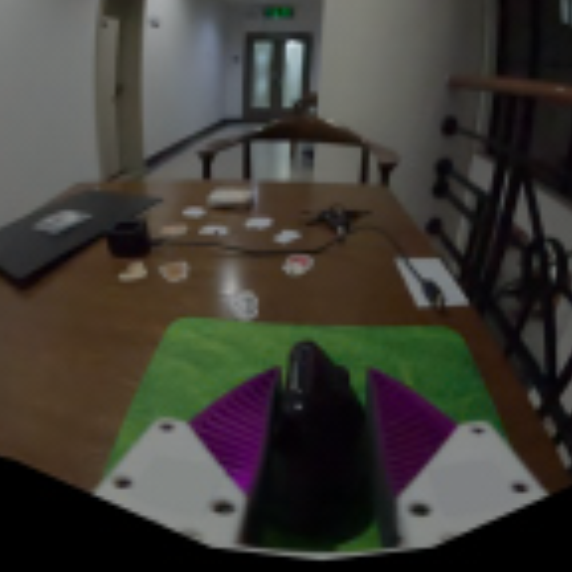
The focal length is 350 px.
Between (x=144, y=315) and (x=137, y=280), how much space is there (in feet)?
0.225

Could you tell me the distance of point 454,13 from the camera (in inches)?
38.66

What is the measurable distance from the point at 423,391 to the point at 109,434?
222 millimetres

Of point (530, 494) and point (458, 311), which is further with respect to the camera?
point (458, 311)

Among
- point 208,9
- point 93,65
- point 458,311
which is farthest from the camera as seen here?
point 208,9

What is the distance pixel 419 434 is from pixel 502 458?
0.104 feet

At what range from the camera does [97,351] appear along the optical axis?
263 millimetres

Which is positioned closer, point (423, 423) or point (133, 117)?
point (423, 423)

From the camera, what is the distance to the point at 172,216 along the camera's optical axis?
0.513m

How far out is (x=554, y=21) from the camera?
7.233 ft

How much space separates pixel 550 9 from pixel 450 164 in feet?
12.272

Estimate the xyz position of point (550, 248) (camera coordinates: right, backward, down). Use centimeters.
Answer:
(65.5, -68.1, -7.6)

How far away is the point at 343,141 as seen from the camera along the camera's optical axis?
1.202m

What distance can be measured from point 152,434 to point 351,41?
160.3 centimetres

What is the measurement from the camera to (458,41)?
41.66 inches

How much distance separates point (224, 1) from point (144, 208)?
635.2 cm

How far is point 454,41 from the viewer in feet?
3.458

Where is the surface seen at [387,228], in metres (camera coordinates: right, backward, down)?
(0.148, -0.490, -0.083)

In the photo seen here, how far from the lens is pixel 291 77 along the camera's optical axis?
5.635 metres

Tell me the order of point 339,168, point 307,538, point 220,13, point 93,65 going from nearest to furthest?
point 307,538
point 339,168
point 93,65
point 220,13

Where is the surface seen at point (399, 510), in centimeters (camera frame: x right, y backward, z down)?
(2.6, -7.1, 5.8)

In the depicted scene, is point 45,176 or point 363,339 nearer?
point 363,339

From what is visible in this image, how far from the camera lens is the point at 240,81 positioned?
572.8 centimetres
